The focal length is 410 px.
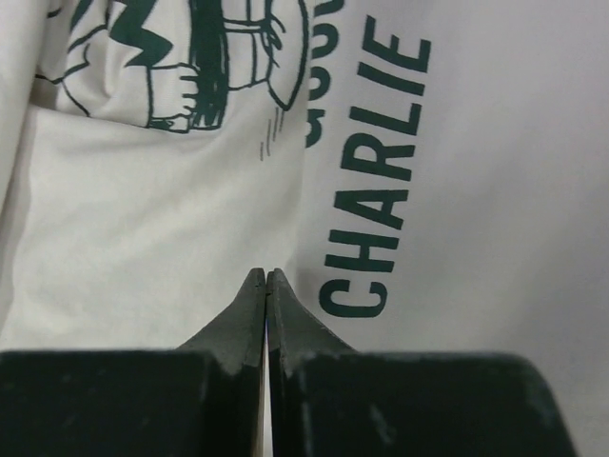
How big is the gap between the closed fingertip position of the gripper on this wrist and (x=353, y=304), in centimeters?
3.8

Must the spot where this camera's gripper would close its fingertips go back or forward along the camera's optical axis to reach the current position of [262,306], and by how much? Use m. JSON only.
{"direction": "back", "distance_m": 0.044}

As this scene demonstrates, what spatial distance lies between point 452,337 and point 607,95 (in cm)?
10.1

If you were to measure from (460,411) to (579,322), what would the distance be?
155mm

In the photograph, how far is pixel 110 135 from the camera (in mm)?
171

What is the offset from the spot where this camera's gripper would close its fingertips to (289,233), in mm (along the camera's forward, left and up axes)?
(19, -8, 15)

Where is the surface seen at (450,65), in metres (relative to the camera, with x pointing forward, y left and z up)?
(0.155, -0.053, 0.060)

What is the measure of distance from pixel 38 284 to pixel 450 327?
0.604 feet

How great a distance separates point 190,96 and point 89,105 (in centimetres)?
4.8

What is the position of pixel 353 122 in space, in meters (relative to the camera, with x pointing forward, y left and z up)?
(0.154, -0.018, 0.039)

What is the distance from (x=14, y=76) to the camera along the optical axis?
0.553 ft

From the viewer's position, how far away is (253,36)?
0.160 m

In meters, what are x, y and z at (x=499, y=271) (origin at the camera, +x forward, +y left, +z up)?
(0.160, -0.072, -0.016)

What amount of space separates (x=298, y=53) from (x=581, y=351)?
15.3 cm

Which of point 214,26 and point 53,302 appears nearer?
point 214,26

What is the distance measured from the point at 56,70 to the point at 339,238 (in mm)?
146

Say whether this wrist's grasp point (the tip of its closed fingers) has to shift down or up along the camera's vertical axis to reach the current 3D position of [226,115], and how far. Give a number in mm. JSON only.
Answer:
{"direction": "up", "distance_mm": 63}

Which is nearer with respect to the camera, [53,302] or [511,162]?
[511,162]

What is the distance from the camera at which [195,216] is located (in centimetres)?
17.0

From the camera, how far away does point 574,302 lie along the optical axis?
0.158 m

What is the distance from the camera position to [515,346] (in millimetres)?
161

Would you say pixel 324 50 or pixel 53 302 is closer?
pixel 324 50

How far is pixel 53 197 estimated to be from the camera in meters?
0.181

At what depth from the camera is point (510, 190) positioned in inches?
6.19

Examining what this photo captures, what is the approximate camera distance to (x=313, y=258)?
0.533 feet
